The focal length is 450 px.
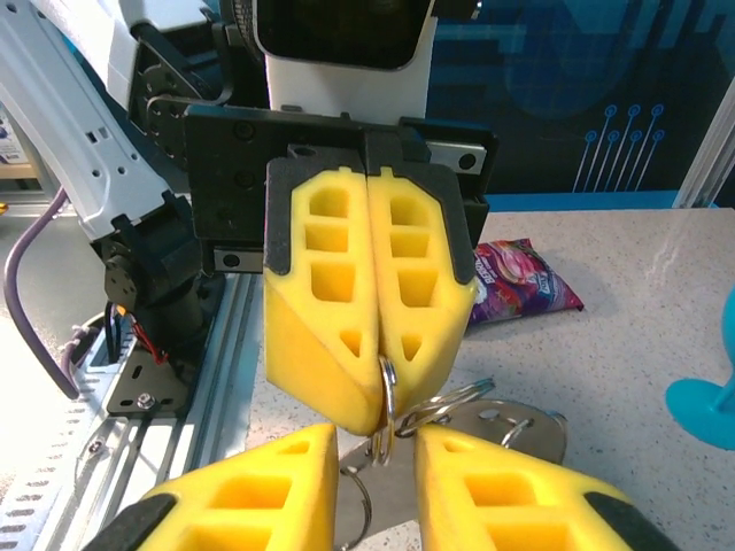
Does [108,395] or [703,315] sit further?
[703,315]

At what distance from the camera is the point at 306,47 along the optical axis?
11.9 centimetres

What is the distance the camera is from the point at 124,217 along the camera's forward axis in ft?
1.14

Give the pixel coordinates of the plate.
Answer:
(517, 428)

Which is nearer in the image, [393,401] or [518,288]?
[393,401]

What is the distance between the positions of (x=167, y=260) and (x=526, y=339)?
1.173 feet

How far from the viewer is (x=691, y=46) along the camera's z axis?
621 mm

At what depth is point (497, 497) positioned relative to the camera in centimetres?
7.2

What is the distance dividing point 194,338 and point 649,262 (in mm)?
566

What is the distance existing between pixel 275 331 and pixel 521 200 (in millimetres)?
697

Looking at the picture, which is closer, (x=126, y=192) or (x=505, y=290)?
(x=126, y=192)

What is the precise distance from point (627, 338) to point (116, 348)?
1.744 feet

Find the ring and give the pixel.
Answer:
(389, 385)

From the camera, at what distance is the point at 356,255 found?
0.10 metres

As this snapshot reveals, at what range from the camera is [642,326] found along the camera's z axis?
490 millimetres

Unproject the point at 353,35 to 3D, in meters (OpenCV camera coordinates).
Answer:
(-0.004, -0.064, 0.116)

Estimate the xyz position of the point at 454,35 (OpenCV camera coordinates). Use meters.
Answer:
(0.112, -0.325, 0.591)

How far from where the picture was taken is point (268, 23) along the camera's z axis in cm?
11.3

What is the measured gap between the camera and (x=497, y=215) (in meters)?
0.67
